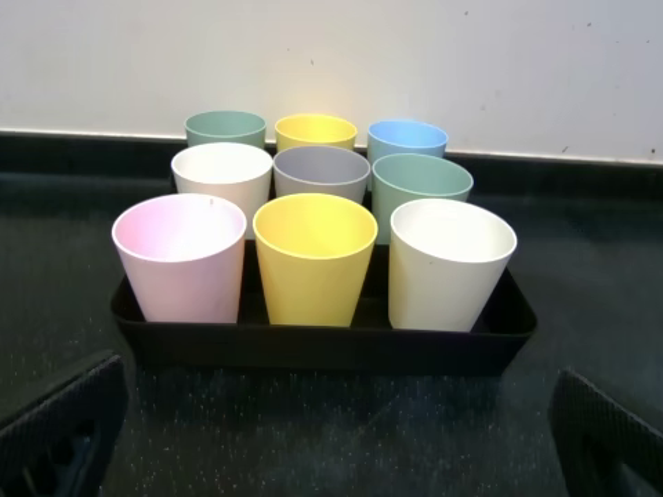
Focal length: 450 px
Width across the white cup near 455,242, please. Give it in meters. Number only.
0.070
